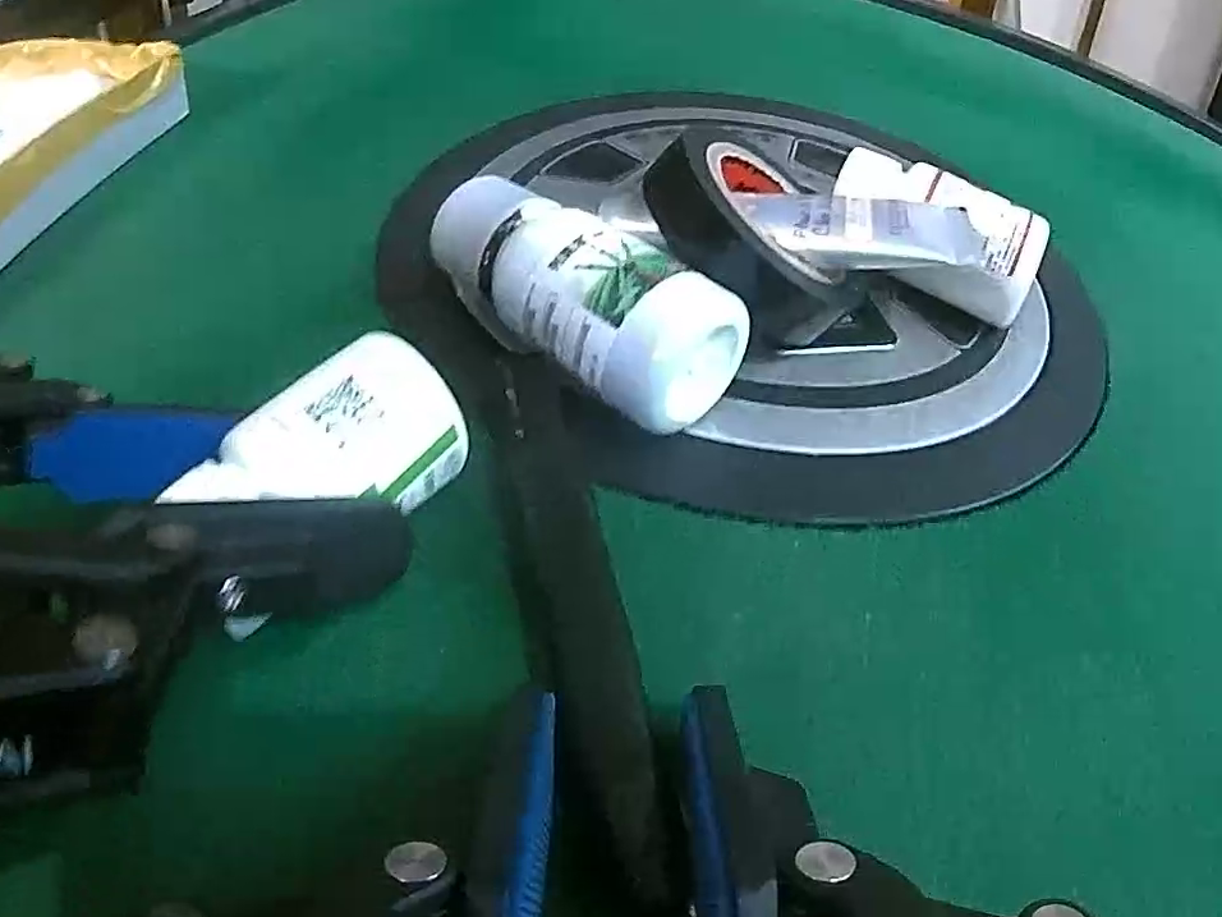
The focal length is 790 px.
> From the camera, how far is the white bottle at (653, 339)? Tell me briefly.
Roughly 15.8 cm from the viewpoint.
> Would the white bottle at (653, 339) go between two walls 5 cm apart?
Yes
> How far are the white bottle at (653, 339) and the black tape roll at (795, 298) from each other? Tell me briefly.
About 4.3 cm.
